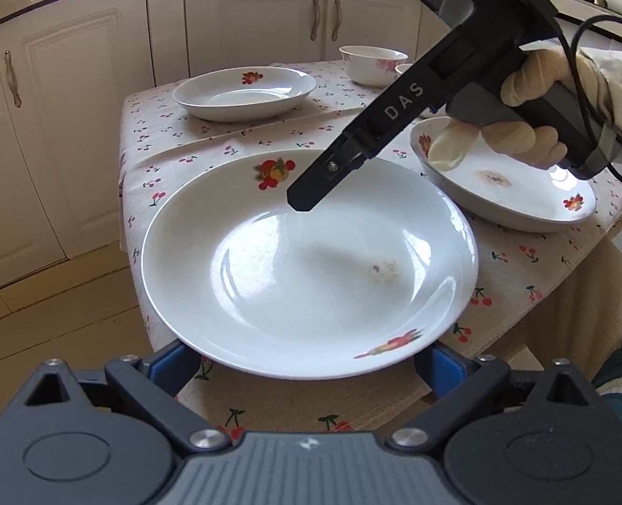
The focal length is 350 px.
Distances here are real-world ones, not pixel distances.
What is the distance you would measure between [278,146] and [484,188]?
0.195m

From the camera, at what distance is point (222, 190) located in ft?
0.733

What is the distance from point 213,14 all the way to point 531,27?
777 millimetres

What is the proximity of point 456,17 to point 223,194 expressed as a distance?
0.188 metres

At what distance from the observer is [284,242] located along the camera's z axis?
20.3cm

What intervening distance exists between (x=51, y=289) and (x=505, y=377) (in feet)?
3.672

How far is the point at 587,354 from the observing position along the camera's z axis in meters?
0.282

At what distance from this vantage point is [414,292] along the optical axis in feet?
0.566

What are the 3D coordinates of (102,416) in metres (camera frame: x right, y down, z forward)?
(-0.046, 0.036, 0.060)

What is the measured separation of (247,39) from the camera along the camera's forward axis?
0.736 meters

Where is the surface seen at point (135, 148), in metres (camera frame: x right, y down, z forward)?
(-0.190, -0.114, 0.329)

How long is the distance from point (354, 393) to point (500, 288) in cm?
11.6

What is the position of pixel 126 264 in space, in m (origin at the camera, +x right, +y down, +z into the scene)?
(-0.557, 0.035, 0.936)

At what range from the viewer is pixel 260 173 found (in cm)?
24.2

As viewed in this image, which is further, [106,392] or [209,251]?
[209,251]

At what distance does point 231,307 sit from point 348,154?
0.092m

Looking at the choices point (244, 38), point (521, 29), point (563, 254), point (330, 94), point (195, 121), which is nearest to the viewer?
point (521, 29)

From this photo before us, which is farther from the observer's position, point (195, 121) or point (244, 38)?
point (244, 38)

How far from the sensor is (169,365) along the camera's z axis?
11.0cm

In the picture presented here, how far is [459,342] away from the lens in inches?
6.42

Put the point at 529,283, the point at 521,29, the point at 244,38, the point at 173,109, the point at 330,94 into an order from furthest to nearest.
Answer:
the point at 244,38, the point at 330,94, the point at 173,109, the point at 529,283, the point at 521,29

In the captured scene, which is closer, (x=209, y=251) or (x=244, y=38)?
(x=209, y=251)

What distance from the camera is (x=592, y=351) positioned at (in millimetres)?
277
